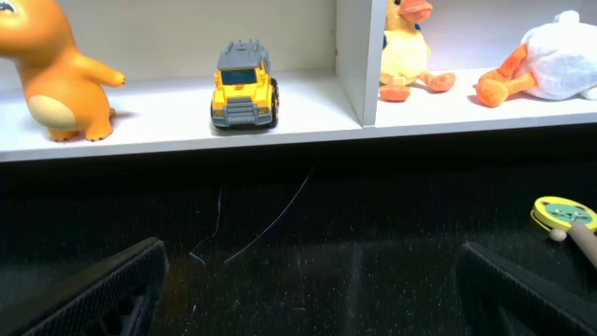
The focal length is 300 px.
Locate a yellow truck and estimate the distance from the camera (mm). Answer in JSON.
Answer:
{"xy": [244, 86], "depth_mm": 276}

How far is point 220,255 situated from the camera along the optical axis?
0.286 m

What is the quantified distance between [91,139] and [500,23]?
0.504 metres

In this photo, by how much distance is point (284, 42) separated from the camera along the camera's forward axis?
1.413 ft

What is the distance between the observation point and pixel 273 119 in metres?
0.296

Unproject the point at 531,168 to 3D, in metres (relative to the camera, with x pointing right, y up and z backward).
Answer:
(0.299, 0.000, -0.374)

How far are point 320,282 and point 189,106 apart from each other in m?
0.248

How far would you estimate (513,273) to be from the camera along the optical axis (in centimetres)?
7.3

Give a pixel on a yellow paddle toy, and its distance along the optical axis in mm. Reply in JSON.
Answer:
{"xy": [562, 217], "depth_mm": 286}

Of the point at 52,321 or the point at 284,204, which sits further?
the point at 284,204

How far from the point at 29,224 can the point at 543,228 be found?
1.788 ft

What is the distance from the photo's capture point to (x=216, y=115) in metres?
0.278

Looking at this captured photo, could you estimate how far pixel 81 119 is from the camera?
0.284 meters

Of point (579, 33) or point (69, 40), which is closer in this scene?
point (69, 40)

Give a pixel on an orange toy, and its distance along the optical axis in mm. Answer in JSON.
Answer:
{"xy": [51, 79], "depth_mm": 262}

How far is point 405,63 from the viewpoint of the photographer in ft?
1.135

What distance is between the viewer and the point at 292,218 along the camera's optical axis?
32.4 cm

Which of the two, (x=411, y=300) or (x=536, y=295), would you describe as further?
(x=411, y=300)

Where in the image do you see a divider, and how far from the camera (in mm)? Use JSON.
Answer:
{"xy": [359, 61], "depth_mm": 287}

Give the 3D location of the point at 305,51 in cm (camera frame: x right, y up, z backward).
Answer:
(2.0, 17.0, -43.8)

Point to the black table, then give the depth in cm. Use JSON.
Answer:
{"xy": [374, 187], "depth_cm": 36.1}

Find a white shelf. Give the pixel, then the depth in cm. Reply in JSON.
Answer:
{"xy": [169, 118], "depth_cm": 33.8}

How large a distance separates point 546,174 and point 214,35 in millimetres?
463
